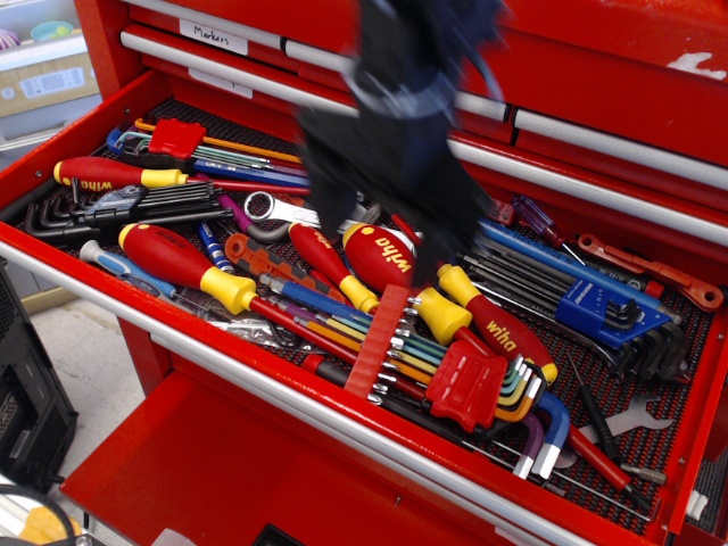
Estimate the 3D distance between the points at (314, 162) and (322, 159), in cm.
0.4
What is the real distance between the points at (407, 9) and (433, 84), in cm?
3.4
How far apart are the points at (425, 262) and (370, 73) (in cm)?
9.2
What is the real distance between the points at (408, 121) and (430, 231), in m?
0.058
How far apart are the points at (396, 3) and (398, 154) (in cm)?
6.1
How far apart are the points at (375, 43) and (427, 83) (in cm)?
2.4
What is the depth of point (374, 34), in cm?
24.2
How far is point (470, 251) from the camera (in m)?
0.303
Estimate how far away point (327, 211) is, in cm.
33.7
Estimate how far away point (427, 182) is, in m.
0.294
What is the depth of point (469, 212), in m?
0.285
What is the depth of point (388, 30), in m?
0.235
